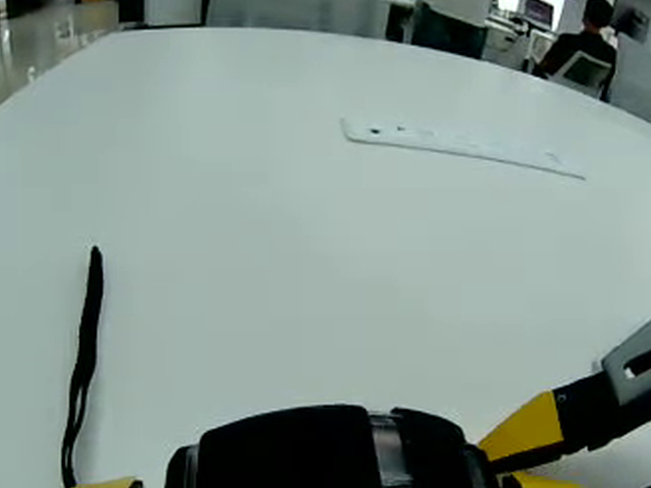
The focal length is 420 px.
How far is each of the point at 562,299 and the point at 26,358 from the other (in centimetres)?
31.7

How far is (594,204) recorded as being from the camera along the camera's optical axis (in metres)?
0.378

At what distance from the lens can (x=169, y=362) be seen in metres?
0.176

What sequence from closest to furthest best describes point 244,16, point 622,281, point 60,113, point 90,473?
point 90,473 → point 622,281 → point 60,113 → point 244,16

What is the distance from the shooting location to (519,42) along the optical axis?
3455mm

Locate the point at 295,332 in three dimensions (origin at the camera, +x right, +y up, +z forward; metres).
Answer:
(-0.015, -0.043, 0.200)

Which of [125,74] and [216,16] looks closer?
[125,74]

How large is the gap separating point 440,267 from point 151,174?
0.716ft

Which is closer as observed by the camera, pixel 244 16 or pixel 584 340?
pixel 584 340

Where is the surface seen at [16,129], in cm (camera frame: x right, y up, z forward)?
(-32.9, 13.0, 34.9)

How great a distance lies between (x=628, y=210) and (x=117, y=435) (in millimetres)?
511

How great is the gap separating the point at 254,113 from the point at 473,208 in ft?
0.767

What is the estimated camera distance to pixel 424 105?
50.9 cm

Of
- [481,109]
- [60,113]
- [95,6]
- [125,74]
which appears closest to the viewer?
[60,113]

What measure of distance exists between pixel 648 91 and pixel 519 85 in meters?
0.973

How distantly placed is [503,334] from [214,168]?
0.235m

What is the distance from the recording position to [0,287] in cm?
19.1

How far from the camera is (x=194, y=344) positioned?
0.186 m

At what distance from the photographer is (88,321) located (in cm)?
18.0

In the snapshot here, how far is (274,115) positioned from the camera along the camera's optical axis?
410 mm

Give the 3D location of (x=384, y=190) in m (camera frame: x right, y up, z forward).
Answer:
(0.045, 0.041, 0.319)

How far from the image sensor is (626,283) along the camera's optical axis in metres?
0.274

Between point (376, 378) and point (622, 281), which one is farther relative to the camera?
point (622, 281)
